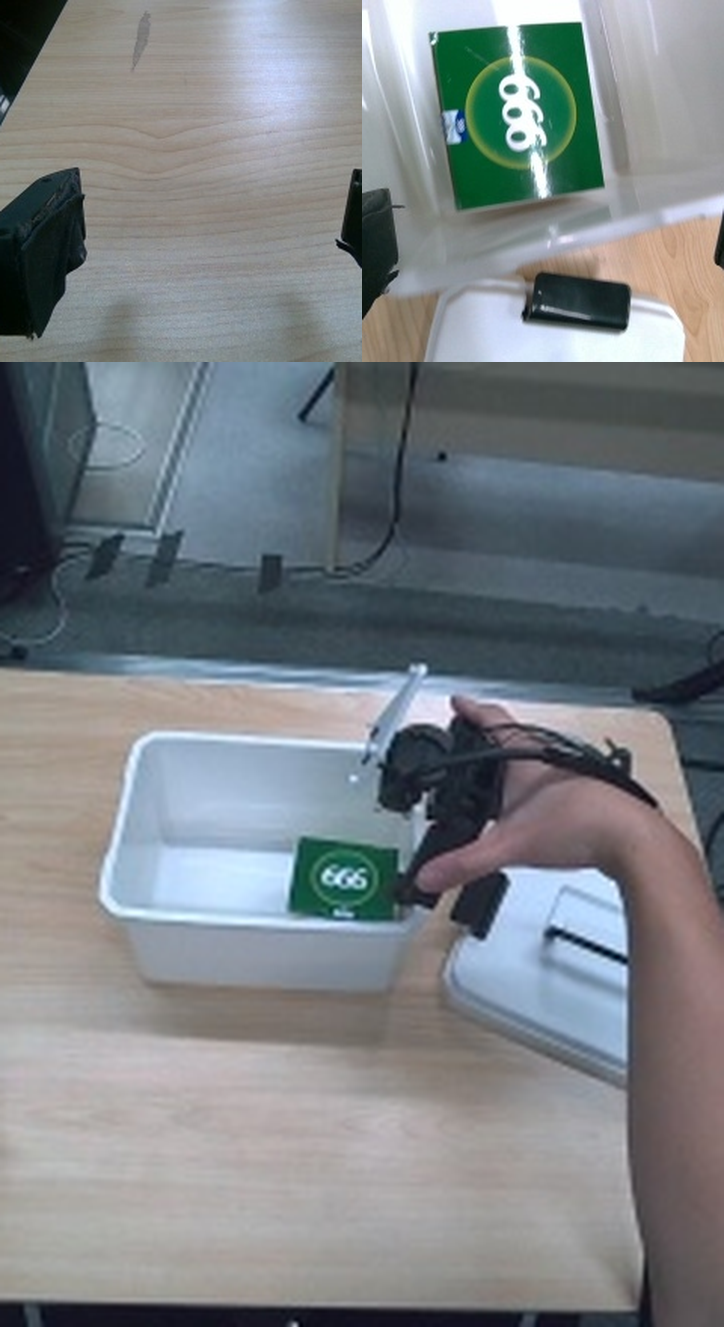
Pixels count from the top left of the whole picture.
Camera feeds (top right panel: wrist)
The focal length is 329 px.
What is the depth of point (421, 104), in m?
0.227
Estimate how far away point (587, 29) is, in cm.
24.6
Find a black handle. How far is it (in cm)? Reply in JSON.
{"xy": [576, 301], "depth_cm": 20.7}
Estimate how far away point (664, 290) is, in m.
0.256
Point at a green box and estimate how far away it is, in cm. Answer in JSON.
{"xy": [516, 115], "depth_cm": 16.2}
